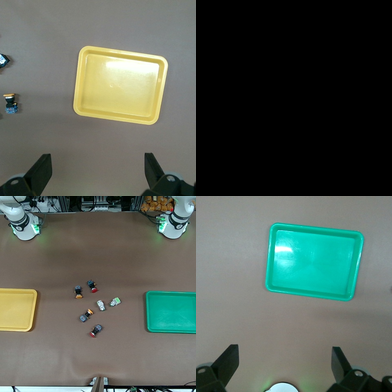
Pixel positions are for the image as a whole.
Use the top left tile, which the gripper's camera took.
Could you check which is nearer to the camera, the point at (195, 76) or the point at (20, 181)?
=> The point at (20, 181), it seems.
Is the camera closer to the point at (28, 179) than to the yellow tray @ (120, 90)? Write 1 for yes and 0 for no.
=> 1
From where the camera is, is the point at (158, 42) the more distant one compared to the point at (6, 180)? Write 1 for yes and 0 for no.
=> 0
Has the point at (173, 155) got more than 100 centimeters of space between it and the camera? Write 1 for yes and 0 for no.
=> 0
In this picture, how far from the camera is the point at (64, 7)? [centimetres] Roughly is fine.
=> Roughly 60 centimeters from the viewpoint.
